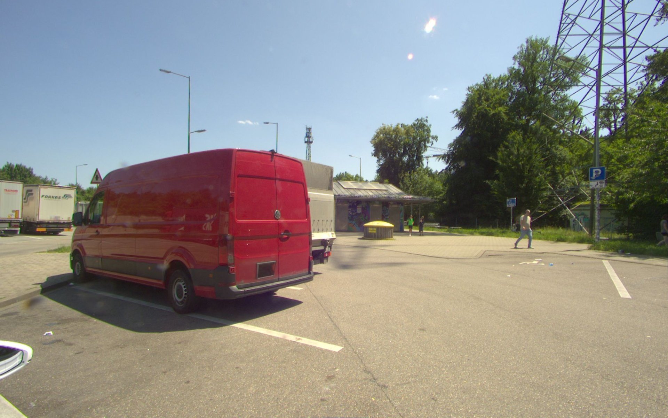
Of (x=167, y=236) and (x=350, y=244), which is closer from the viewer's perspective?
(x=167, y=236)

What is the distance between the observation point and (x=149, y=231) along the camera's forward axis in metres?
6.06

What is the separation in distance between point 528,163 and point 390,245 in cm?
2120

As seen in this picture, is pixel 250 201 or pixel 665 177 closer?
pixel 250 201

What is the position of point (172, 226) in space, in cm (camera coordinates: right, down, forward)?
(-265, 18, 560)

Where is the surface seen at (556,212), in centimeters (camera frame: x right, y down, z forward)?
(3100, -39, 4779)

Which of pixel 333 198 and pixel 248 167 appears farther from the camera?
pixel 333 198

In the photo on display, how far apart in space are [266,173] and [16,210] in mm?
29984

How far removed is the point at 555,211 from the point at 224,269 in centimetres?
5382

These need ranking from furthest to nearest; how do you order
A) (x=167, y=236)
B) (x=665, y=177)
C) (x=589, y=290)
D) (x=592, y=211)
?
(x=592, y=211) > (x=665, y=177) > (x=589, y=290) > (x=167, y=236)

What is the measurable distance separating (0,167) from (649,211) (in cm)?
9155

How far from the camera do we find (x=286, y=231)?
5703 millimetres

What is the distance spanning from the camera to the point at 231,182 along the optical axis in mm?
4939

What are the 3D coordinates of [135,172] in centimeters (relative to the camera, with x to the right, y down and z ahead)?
(-390, -80, 669)

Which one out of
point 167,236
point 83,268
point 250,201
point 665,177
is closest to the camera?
point 250,201

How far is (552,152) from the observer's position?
140 feet

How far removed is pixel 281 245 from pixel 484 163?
51.5 metres

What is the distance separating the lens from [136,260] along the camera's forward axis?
6282 mm

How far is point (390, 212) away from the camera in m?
30.3

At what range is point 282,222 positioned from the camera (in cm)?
560

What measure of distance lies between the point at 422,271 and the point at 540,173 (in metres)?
28.5

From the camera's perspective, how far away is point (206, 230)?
507 centimetres

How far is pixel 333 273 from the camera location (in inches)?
373
